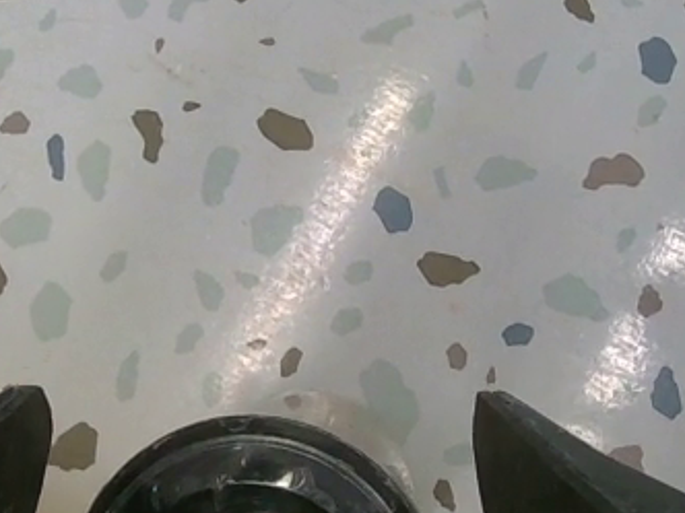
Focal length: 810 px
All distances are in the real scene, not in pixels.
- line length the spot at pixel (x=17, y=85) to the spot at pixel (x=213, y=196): 8.3 centimetres
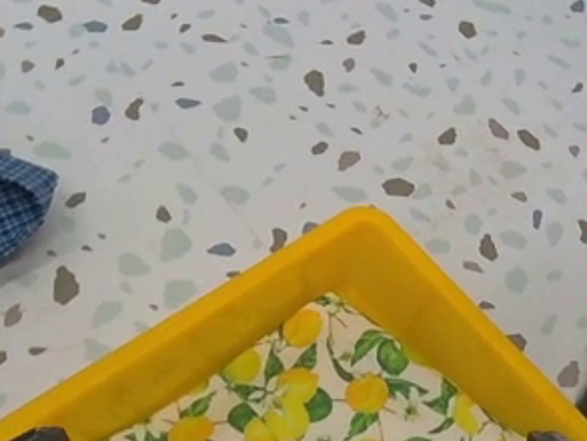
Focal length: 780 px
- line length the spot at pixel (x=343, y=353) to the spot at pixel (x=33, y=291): 17.6 centimetres
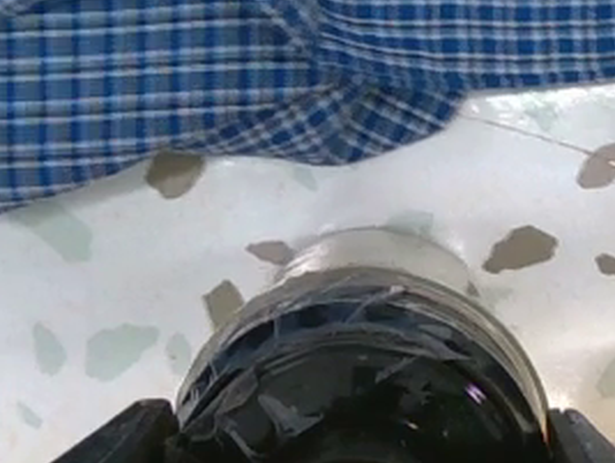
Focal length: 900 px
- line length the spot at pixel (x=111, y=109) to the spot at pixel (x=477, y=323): 9.5 centimetres
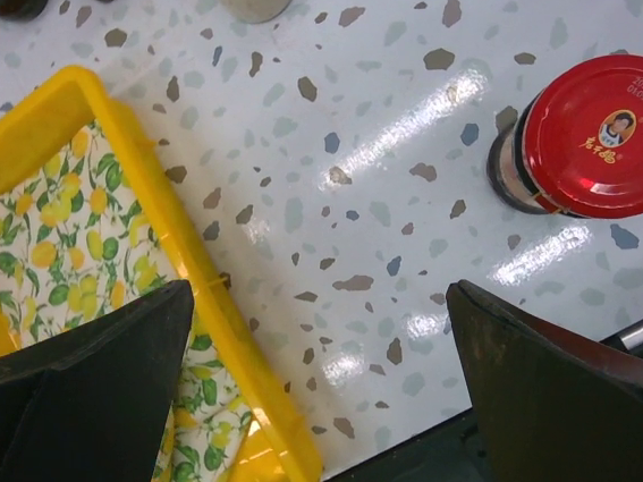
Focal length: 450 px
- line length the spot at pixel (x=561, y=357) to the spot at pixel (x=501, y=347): 2.3 centimetres
